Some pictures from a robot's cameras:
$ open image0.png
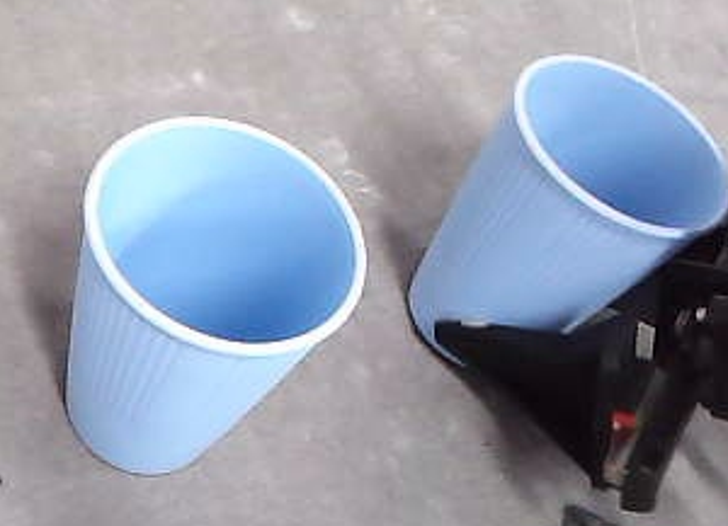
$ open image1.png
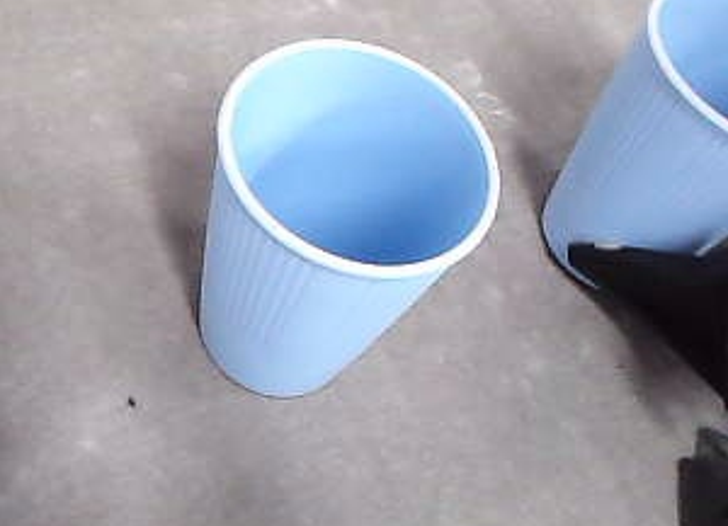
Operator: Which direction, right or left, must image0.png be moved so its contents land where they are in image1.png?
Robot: right
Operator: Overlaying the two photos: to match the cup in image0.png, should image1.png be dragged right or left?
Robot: left
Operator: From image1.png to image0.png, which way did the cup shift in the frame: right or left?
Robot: left
